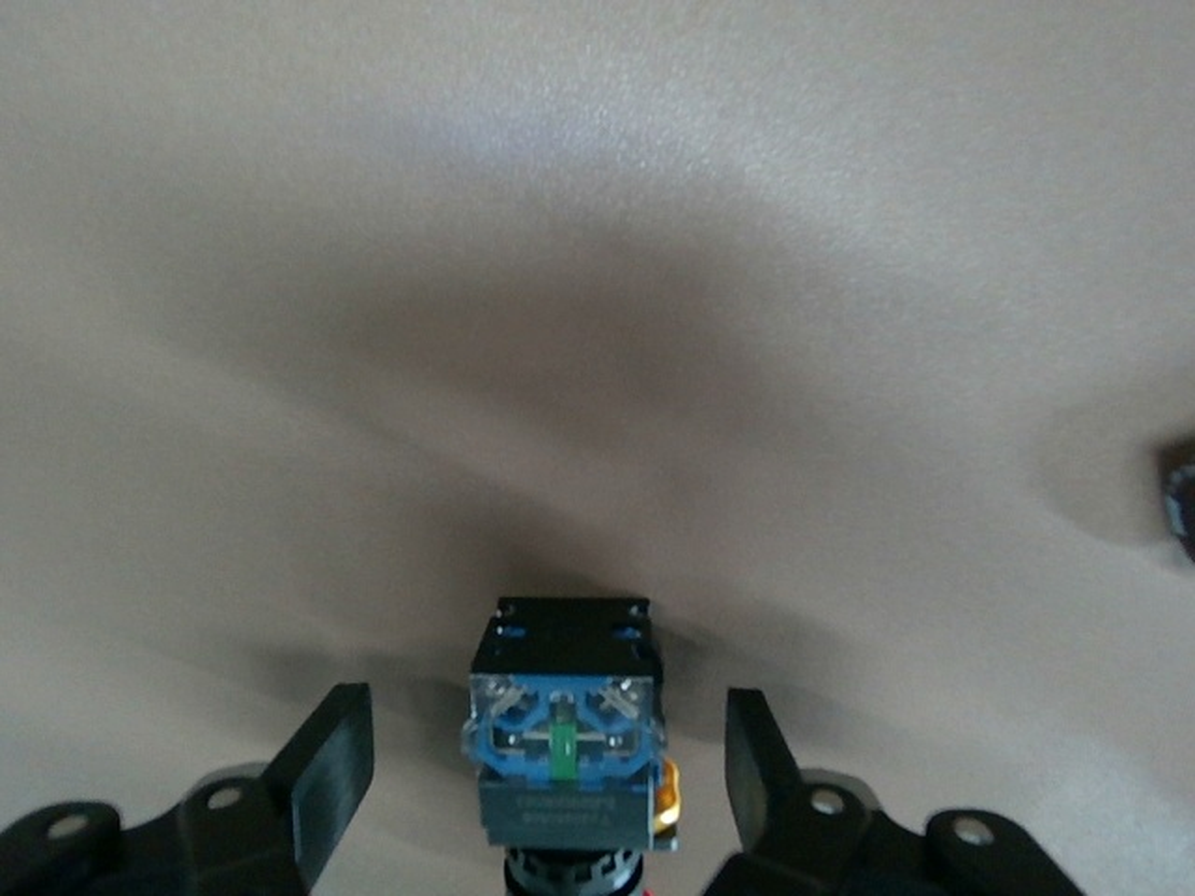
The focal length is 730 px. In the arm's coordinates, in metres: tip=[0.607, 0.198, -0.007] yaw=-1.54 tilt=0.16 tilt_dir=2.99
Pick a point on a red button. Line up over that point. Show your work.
Red button: pixel (561, 738)
Where the gripper would land: (554, 713)
Offset right in the image ≈ 0.005 m
Offset up in the image ≈ 0.017 m, ignoring height (the point only appears below the landing spot because of the viewpoint)
Image right, in the arm's axes = (cos(yaw), sin(yaw)) = (cos(-1.54), sin(-1.54)) = (0.031, -1.000)
Image up, in the arm's axes = (-sin(yaw), cos(yaw)) = (1.000, 0.031)
Move = offset right * image right + offset up * image up = 0.005 * (0.031, -1.000) + 0.017 * (1.000, 0.031) = (0.017, -0.004) m
Goal = tip + move = (0.607, 0.198) + (0.017, -0.004) = (0.624, 0.194) m
Distance to move = sqrt(0.017^2 + (-0.004)^2) = 0.017 m
Already lined up (within 0.02 m)? 0.017 < 0.02, so yes
